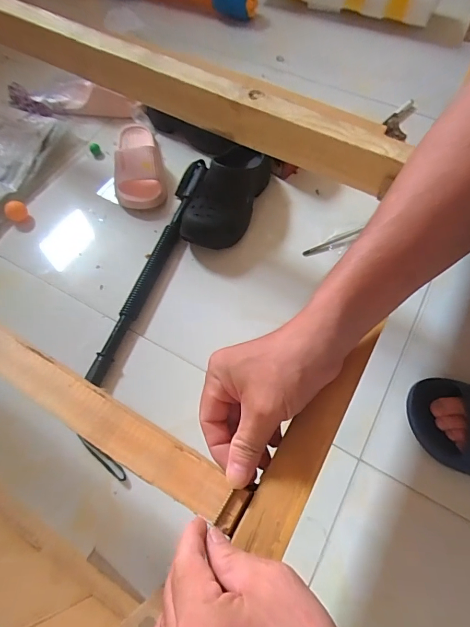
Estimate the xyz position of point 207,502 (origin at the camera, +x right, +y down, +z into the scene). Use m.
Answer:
(-0.022, 0.146, 0.286)

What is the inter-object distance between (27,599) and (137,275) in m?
0.50

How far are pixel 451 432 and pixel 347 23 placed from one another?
1.05 meters

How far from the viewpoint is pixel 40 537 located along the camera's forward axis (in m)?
0.39

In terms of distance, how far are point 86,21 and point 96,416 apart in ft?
4.90

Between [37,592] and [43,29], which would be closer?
[37,592]

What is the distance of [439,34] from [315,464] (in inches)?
47.70

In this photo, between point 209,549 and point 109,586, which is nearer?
point 209,549

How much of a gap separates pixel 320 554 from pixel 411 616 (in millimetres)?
121

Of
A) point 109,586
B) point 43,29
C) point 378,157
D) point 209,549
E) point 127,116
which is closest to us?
point 209,549

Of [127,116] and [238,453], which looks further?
[127,116]

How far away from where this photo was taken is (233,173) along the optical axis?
2.166 ft

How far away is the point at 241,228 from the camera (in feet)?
2.27

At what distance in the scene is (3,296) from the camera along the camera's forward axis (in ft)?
2.14

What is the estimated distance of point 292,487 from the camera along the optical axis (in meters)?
0.28

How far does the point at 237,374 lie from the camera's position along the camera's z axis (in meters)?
0.29

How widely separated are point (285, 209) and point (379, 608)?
64.9 centimetres

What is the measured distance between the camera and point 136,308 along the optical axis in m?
0.64

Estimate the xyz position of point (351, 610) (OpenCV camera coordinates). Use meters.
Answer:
(0.142, 0.363, 0.451)

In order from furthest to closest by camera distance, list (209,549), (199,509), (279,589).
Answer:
(199,509) → (209,549) → (279,589)

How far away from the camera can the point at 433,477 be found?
534 millimetres

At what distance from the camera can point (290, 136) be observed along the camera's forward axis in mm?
502

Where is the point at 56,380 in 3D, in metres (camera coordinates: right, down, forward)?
(-0.158, 0.059, 0.327)
